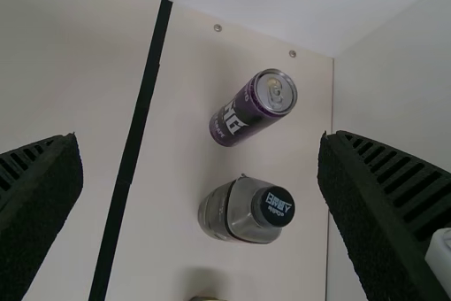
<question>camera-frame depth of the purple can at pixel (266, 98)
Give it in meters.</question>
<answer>0.380</answer>
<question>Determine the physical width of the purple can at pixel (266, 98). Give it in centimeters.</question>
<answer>5.1</answer>
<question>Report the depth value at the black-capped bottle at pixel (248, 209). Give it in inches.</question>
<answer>13.4</answer>
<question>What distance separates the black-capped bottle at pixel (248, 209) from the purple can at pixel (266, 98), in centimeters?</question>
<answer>11.9</answer>
